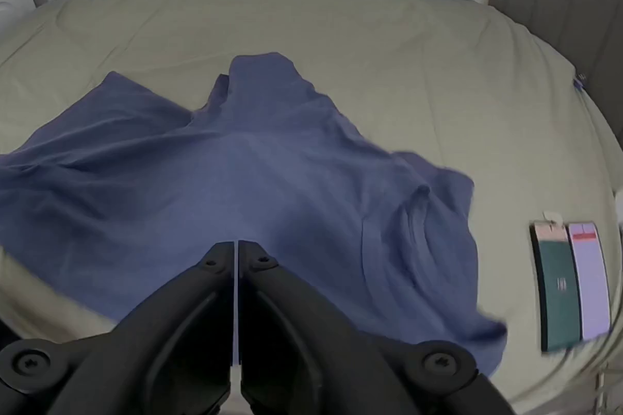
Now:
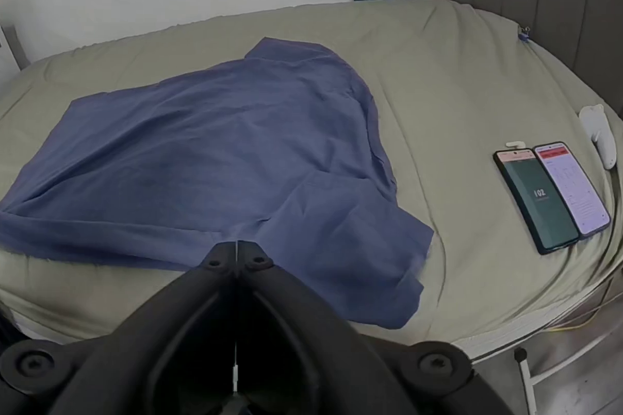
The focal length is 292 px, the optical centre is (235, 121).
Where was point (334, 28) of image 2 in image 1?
[381, 20]
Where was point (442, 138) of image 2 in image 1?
[484, 191]
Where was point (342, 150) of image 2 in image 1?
[379, 190]
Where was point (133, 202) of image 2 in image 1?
[127, 207]
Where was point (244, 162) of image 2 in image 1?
[263, 180]
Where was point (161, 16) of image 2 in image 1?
out of view
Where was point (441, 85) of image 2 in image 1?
[491, 122]
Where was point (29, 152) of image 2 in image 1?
[24, 111]
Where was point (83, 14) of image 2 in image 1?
out of view
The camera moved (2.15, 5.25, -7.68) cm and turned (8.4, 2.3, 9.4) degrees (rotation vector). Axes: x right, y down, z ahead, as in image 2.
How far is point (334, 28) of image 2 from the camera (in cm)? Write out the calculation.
Same point in image 1: (381, 20)
Lens distortion: too large to triangulate
Depth by eye ~ 77.0 cm
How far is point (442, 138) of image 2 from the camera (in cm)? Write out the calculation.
Same point in image 1: (484, 191)
Lens distortion: too large to triangulate
Depth by eye ~ 35.5 cm
